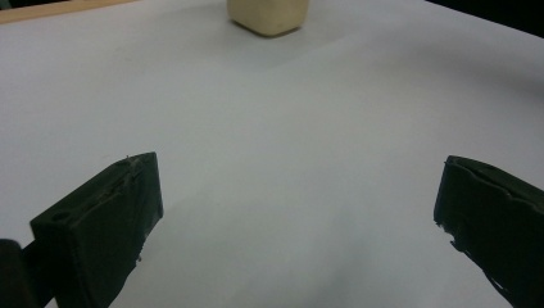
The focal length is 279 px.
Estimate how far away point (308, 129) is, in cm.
22.2
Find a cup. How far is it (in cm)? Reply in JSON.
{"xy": [268, 16], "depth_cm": 30.7}
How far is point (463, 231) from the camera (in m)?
0.077
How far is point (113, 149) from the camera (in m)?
0.183
